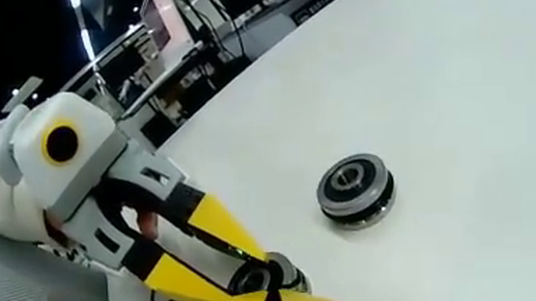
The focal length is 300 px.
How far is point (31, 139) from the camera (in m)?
0.119
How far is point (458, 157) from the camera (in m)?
0.137
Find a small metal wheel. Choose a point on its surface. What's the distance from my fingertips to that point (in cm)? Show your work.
Where the fingertips would meet: pixel (273, 287), depth ≈ 12.5 cm
Small metal wheel: pixel (354, 192), depth ≈ 14.3 cm
Ahead = object depth - fingertip depth = 14.3 - 12.5 = 1.8 cm
Right of the fingertips ≈ 4.1 cm
Down from the fingertips ≈ -4.1 cm
Distance = √(ahead² + right² + down²) = √(1.8² + 4.1² + (-4.1)²) = 6.1 cm
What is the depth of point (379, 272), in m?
0.120
